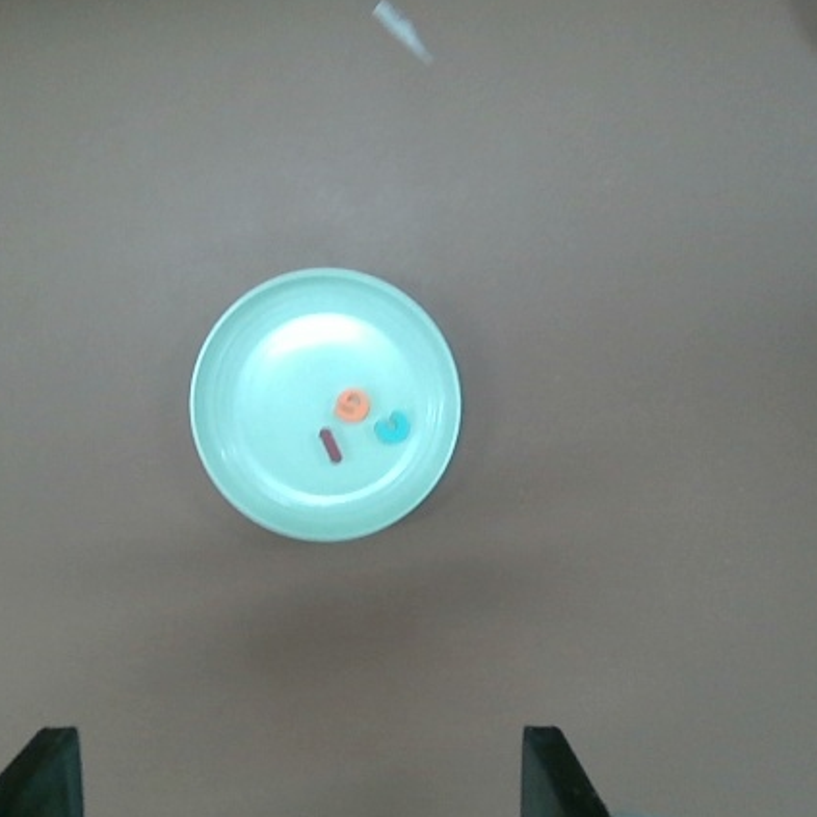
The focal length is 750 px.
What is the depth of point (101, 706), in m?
0.60
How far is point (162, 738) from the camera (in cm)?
60.4
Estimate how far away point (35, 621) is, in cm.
58.7
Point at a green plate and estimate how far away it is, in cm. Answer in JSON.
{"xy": [316, 347], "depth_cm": 55.7}
